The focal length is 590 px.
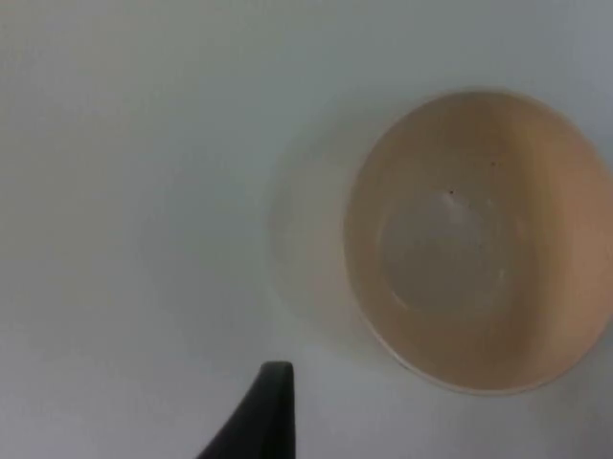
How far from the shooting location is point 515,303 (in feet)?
1.08

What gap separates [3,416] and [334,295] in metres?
0.17

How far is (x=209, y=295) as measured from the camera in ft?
1.02

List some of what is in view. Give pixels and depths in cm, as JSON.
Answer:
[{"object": "bowl", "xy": [480, 239], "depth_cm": 34.5}]

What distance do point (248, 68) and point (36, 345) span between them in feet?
0.60

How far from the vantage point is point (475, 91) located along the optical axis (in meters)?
0.29

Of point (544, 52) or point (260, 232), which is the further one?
point (544, 52)

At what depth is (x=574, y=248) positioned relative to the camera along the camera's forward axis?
0.31m

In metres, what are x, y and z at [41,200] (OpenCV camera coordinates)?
(-0.137, -0.020, 0.302)

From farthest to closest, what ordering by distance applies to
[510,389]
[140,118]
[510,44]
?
[510,44]
[140,118]
[510,389]

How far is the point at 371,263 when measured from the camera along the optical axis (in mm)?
330

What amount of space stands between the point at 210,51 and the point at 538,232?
0.21 meters

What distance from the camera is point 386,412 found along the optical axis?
323mm

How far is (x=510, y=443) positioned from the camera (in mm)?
336

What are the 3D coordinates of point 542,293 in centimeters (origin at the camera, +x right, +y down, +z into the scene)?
(12.6, 2.9, 32.1)

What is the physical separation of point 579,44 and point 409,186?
152 mm

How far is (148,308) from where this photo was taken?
305 millimetres

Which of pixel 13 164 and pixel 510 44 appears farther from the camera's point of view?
pixel 510 44
